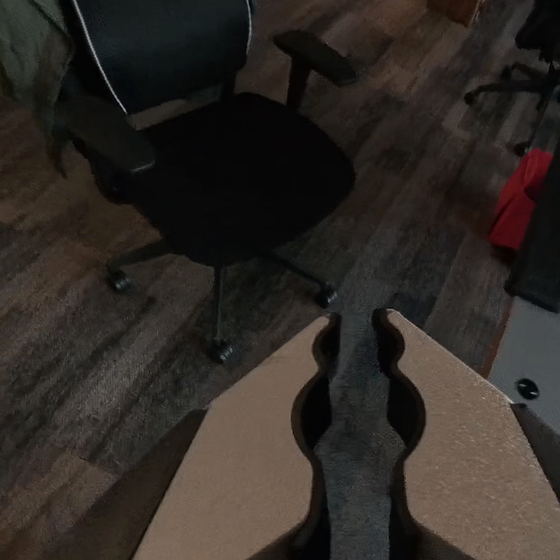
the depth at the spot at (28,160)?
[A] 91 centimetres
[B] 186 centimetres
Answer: [B] 186 centimetres
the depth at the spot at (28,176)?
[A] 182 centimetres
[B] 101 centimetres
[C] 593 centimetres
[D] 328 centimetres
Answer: [A] 182 centimetres
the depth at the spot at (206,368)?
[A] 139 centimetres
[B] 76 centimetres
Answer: [A] 139 centimetres
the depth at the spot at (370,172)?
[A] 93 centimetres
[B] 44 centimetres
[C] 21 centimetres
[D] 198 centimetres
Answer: [D] 198 centimetres
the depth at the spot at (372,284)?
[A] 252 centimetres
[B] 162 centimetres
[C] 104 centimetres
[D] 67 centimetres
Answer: [B] 162 centimetres
